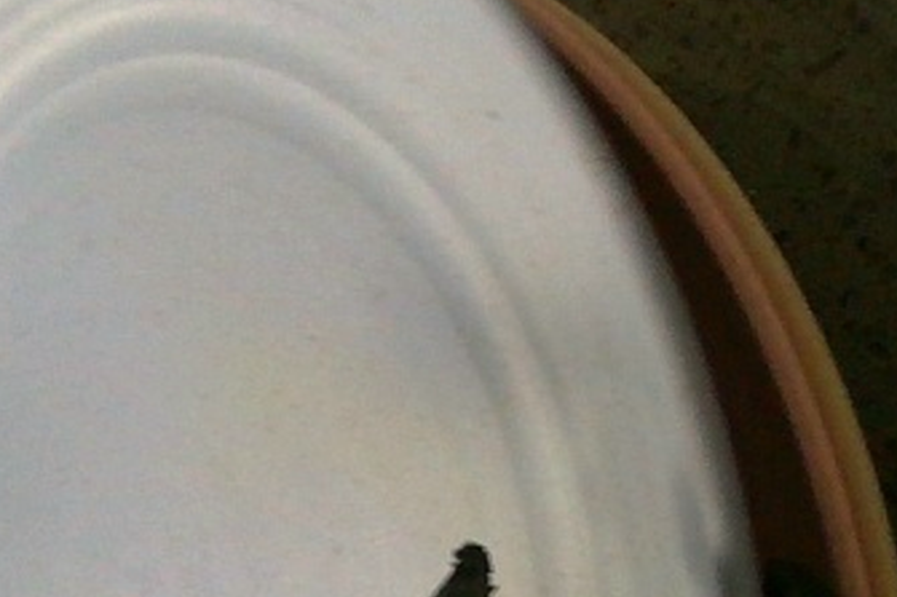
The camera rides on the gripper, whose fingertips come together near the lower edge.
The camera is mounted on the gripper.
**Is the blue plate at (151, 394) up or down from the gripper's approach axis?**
down

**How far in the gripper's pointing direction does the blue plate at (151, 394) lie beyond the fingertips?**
6.8 centimetres

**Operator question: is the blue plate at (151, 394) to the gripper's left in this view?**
yes

